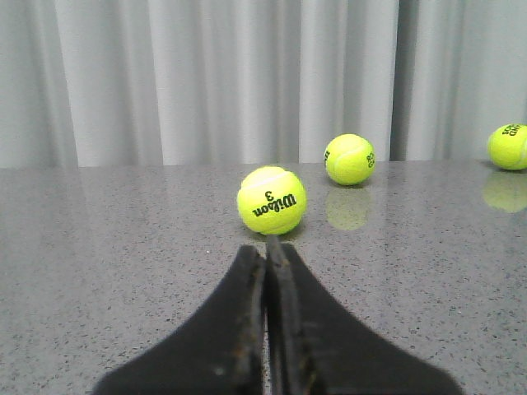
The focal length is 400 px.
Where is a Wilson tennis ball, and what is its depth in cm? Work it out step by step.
Position in the image: (507, 141)
Endpoints: (507, 124), (507, 169)
Span in the image = 169 - 124 = 45 px
Actual span ~ 6.3 cm
Depth = focal length * actual span / span in the image = 400 * 6.3 / 45 = 56.0 cm
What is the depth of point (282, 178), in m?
0.386
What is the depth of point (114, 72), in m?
0.662
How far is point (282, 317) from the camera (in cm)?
8.4
